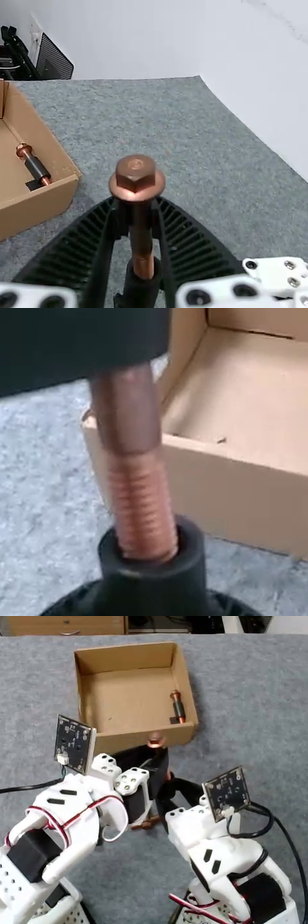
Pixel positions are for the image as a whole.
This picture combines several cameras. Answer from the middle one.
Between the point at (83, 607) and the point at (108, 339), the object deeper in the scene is the point at (83, 607).
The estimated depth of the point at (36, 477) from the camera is 37.0 cm.
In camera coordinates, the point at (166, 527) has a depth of 11.0 cm.
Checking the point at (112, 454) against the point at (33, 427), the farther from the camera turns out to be the point at (33, 427).
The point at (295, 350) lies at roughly 42.3 cm from the camera.
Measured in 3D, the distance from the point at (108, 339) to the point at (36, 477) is 29.6 cm.
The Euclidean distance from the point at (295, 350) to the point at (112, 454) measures 34.6 cm.
